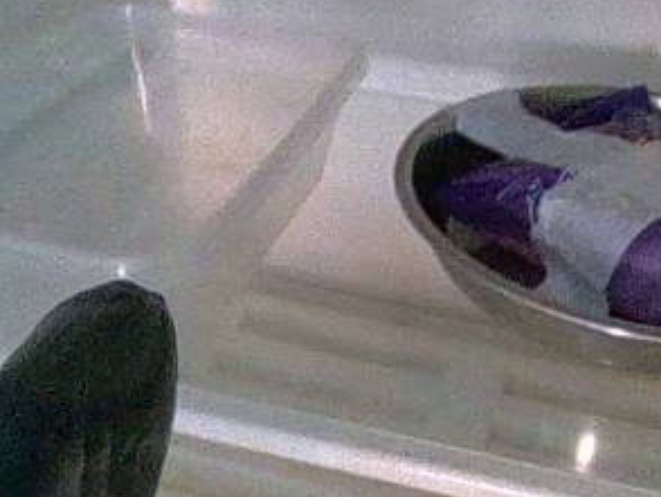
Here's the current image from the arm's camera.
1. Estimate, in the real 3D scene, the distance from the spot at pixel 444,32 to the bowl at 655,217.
They're about 0.190 meters apart.
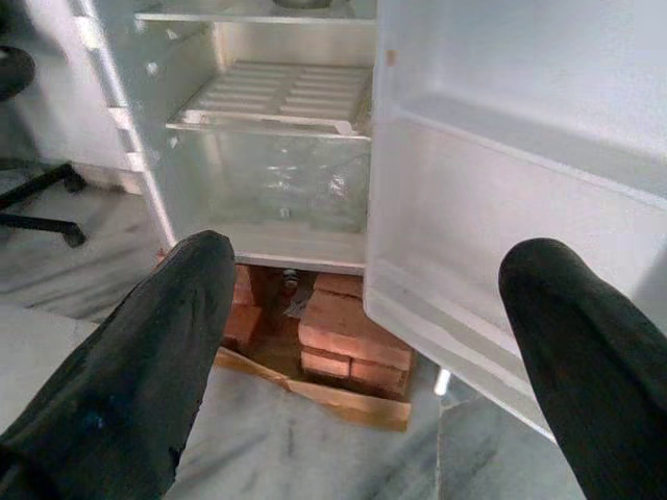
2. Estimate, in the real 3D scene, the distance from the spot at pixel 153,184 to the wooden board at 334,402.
They're about 0.528 meters apart.
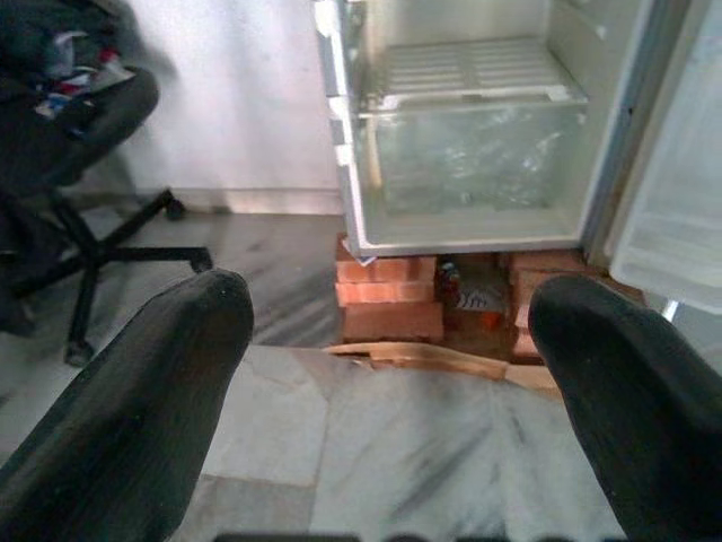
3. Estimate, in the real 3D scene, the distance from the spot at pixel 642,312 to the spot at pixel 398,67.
They're about 0.873 meters apart.
